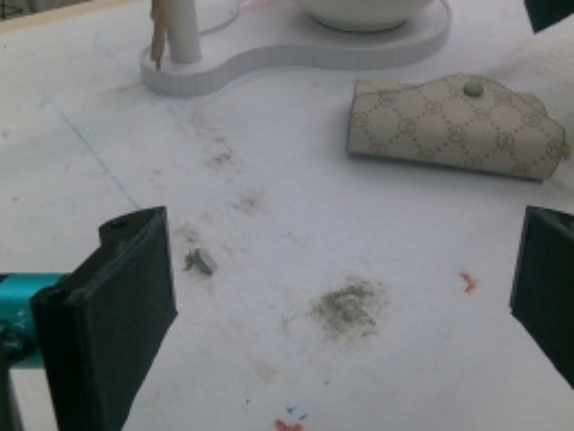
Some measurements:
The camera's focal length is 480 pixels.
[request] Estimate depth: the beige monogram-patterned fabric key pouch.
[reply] Roughly 24.1 centimetres from the viewpoint.
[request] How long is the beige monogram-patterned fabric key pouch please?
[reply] Maybe 10.6 centimetres.
